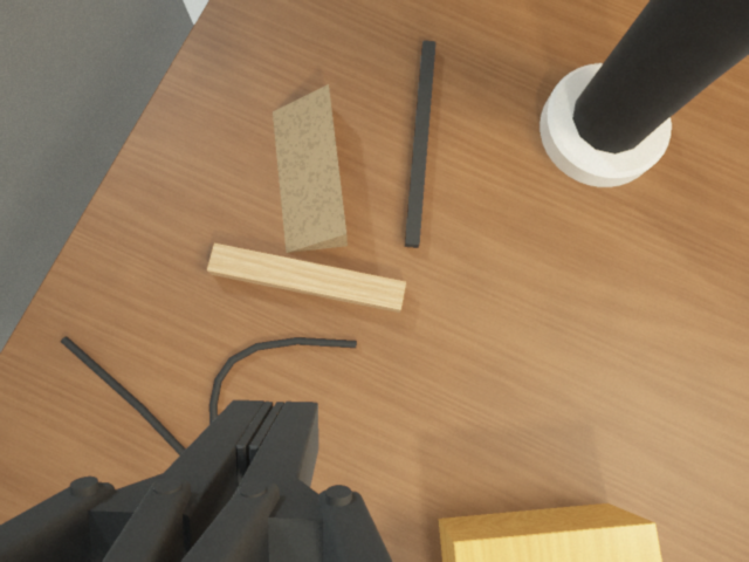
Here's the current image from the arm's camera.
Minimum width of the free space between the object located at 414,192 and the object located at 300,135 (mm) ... 40
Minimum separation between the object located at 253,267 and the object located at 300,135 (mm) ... 6
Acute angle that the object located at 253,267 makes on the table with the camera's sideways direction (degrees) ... 11
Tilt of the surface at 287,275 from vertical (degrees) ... 90
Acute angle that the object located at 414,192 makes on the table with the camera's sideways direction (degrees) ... 85
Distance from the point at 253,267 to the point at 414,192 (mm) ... 124
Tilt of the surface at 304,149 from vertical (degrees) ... 55
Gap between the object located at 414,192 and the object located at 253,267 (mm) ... 28
